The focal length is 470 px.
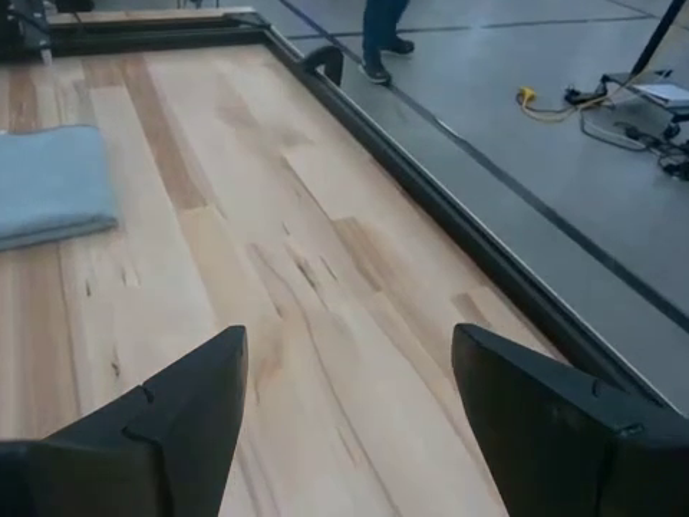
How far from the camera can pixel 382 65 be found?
10.016 feet

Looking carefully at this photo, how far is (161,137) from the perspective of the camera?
1.623 ft

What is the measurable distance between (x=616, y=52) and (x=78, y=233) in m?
4.473

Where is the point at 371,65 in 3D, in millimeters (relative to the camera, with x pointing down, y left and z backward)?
(-1231, -163, -3000)

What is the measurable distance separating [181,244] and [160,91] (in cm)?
29.3

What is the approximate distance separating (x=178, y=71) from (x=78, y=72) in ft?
0.421

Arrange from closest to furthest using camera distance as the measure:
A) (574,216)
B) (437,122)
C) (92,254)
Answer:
1. (92,254)
2. (574,216)
3. (437,122)

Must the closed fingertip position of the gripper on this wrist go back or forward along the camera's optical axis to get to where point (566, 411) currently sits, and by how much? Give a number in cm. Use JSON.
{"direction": "back", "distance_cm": 4.1}

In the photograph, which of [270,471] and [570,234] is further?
[570,234]

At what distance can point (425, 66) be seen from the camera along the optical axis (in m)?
3.167

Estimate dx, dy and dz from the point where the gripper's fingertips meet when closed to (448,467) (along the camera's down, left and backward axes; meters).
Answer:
(0.105, -0.060, -0.171)

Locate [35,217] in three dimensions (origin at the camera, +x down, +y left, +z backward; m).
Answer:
(-0.033, 0.246, -0.350)

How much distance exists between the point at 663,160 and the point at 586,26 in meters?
2.246

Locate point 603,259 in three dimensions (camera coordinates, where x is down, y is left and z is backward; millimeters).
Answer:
(3, -1019, -1927)

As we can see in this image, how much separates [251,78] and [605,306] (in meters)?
1.570

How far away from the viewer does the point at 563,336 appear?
1.192 feet

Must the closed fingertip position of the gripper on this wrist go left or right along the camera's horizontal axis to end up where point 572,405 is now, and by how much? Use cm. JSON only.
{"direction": "right", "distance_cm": 3.1}

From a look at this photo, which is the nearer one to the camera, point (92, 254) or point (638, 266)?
point (92, 254)

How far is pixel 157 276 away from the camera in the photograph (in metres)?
0.351

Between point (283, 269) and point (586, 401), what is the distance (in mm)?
322

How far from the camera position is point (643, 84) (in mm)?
3024

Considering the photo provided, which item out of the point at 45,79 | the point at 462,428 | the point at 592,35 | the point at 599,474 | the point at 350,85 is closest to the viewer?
the point at 599,474

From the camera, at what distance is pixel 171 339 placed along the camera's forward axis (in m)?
0.313

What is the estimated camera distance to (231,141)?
1.675 feet

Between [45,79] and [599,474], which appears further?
[45,79]

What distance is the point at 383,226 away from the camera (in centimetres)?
44.2

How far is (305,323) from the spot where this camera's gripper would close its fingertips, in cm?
23.6
